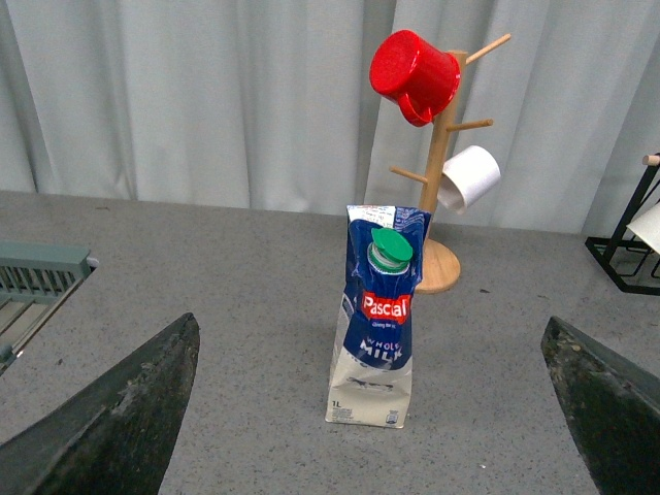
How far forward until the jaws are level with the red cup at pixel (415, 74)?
35.7 centimeters

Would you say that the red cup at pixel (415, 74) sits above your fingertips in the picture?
yes

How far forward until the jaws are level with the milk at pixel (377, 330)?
14.8 centimeters

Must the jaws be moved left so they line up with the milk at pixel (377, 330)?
no

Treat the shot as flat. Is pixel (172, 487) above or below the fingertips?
below

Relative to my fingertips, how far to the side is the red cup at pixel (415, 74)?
right: 7.5 centimeters

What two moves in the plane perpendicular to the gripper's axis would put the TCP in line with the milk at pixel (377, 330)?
right: 2.5 centimeters, down: 12.3 centimeters

